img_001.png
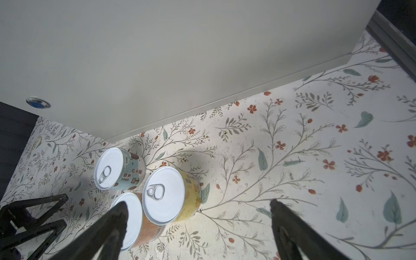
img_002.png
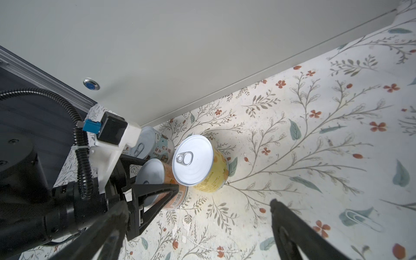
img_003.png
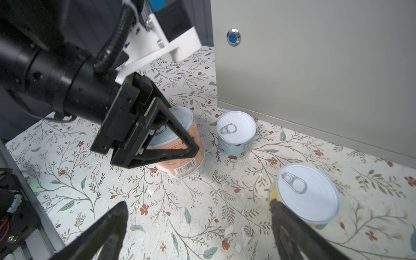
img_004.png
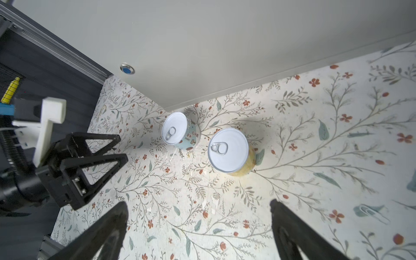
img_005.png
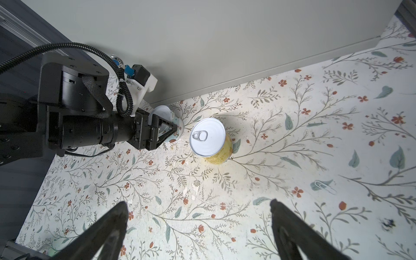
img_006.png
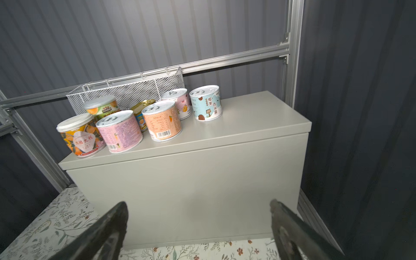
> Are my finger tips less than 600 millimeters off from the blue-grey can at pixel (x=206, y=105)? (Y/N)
Y.
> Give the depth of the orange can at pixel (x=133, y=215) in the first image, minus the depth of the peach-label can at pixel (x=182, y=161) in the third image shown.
44 millimeters.
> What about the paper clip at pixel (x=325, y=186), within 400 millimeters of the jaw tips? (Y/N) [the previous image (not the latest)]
Y.
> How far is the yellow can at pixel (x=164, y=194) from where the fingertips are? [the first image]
142 millimeters.
